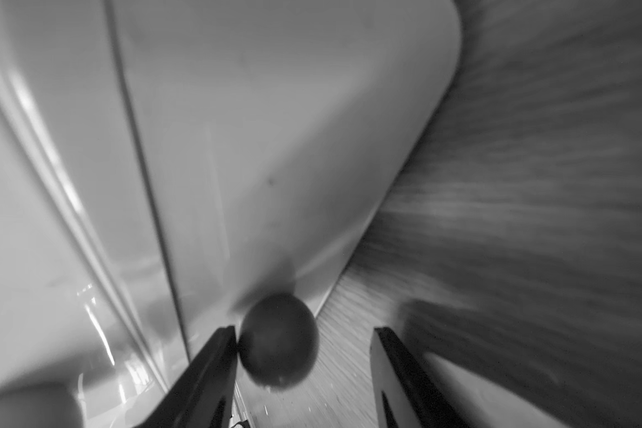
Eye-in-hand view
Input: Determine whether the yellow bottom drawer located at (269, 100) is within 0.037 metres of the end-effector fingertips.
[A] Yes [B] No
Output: [B]
